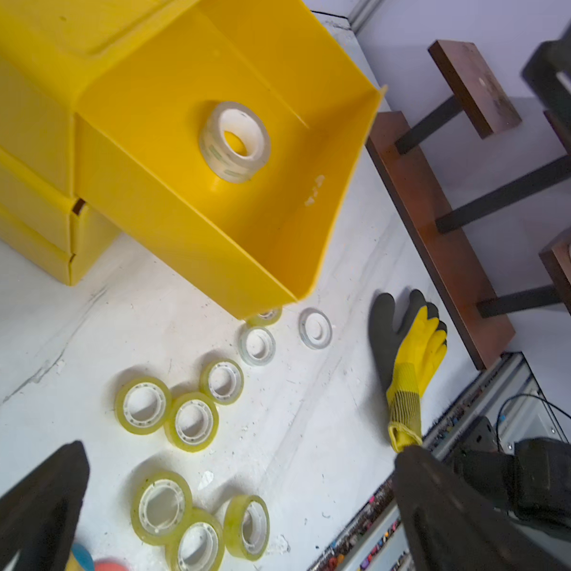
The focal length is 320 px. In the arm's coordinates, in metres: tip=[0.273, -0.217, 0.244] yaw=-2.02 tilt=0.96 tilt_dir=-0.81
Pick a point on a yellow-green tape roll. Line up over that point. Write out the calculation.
Yellow-green tape roll: pixel (162, 504)
Going straight down, the gripper lands at: (128, 440)
Offset right in the picture: about 0.034 m
Offset up in the picture: about -0.048 m
Picture right, in the arm's axes = (cos(yaw), sin(yaw)) = (cos(-2.02), sin(-2.02)) = (-0.434, -0.901)
Picture up, in the arm's axes = (-sin(yaw), cos(yaw)) = (0.901, -0.434)
Move = offset right * picture right + offset up * picture up = 0.034 * (-0.434, -0.901) + (-0.048) * (0.901, -0.434) = (-0.058, -0.010) m
Goal = tip + move = (0.273, -0.217) + (-0.058, -0.010) = (0.215, -0.227) m
Length of the move = sqrt((-0.058)^2 + (-0.010)^2) = 0.059 m
Lined up before moving (within 0.02 m)? 0.059 >= 0.02, so no
